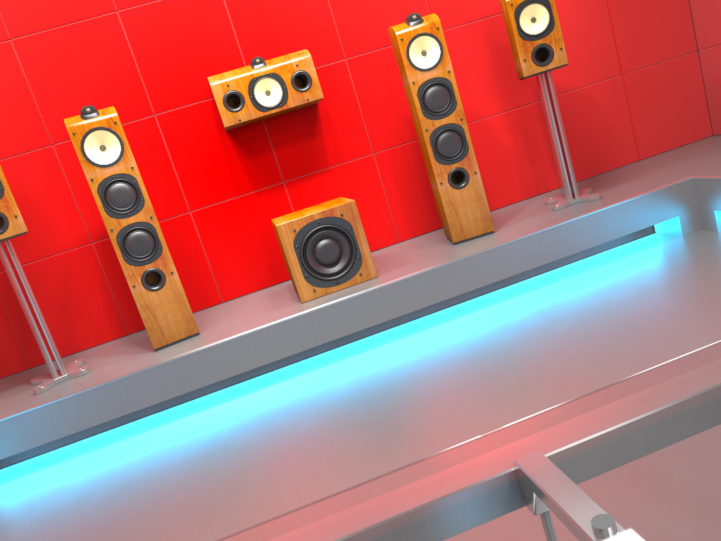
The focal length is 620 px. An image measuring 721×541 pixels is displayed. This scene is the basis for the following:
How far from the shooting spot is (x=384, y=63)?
3.25 meters

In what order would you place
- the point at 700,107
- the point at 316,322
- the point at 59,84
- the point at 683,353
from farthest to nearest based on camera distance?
1. the point at 700,107
2. the point at 59,84
3. the point at 316,322
4. the point at 683,353

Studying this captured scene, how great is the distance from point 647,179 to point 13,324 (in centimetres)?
320

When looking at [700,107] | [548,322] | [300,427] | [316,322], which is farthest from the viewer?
[700,107]

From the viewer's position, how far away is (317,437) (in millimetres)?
2009

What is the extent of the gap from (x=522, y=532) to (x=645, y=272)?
254 centimetres

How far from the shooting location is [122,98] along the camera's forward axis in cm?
303

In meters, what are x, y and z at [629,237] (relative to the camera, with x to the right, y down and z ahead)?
(1.30, -0.16, 3.03)

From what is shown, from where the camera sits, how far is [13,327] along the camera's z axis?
3.09 meters

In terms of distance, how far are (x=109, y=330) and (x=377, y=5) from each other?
2.15 m

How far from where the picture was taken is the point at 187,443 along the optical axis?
2.27m

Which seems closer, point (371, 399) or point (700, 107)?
point (371, 399)

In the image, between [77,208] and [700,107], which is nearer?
[77,208]

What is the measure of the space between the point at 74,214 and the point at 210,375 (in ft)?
3.91

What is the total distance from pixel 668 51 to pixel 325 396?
2.83 m

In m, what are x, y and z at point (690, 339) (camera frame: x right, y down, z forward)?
(1.00, 0.21, 1.89)

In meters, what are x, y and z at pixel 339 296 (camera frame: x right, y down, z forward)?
(-0.09, 0.11, 2.65)

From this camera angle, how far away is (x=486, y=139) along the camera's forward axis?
11.2 ft

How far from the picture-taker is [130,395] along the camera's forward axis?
247 centimetres

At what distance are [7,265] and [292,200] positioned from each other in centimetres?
135

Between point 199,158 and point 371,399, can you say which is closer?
point 371,399

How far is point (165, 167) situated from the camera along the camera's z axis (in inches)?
123

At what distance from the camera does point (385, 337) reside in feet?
9.02
